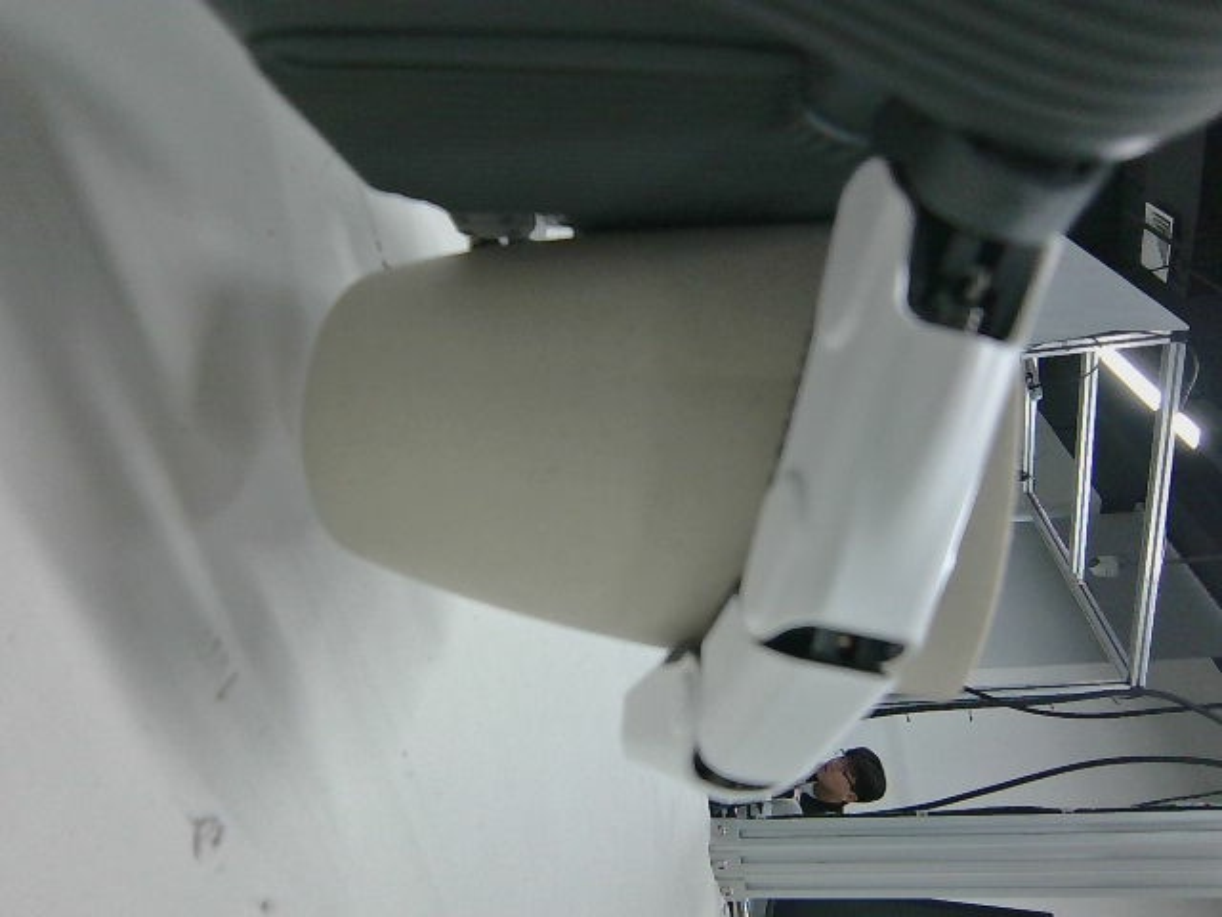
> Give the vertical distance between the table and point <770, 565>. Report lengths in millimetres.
95mm.
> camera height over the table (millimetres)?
98mm.
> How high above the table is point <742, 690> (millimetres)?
90mm.
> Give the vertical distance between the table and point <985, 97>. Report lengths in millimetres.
112mm.
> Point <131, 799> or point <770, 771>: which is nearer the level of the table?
Point <131, 799>.
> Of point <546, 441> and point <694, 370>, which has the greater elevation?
Point <694, 370>.
